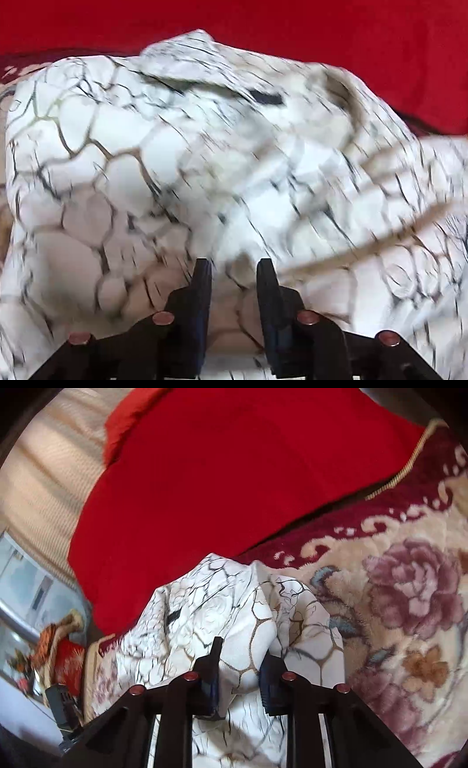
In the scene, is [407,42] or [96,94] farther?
[407,42]

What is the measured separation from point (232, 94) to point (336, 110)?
0.376 ft

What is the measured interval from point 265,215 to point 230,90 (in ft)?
0.45

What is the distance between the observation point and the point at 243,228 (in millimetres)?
152

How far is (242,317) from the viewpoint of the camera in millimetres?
127

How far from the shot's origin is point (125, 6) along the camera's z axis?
30.4cm

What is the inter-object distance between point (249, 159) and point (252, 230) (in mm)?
47

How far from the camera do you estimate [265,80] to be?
0.30m

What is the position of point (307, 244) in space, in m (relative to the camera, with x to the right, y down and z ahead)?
(0.045, 0.033, 0.160)

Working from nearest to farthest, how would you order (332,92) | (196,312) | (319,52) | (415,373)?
1. (415,373)
2. (196,312)
3. (332,92)
4. (319,52)

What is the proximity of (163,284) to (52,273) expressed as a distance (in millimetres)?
59

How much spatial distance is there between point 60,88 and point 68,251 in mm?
131

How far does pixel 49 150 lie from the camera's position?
0.476 feet

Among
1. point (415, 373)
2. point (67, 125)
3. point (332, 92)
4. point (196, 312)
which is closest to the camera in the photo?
point (415, 373)

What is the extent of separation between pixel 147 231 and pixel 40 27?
387mm

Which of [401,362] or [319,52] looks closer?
[401,362]

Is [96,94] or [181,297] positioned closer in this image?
[181,297]

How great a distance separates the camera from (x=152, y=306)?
0.12m

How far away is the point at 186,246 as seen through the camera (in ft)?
0.46

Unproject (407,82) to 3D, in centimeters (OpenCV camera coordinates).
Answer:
(34.7, -21.6, 43.4)

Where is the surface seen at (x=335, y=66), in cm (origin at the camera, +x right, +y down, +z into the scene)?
(16.6, -20.3, 39.2)

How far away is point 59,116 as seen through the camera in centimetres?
15.8

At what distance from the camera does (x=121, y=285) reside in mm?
124
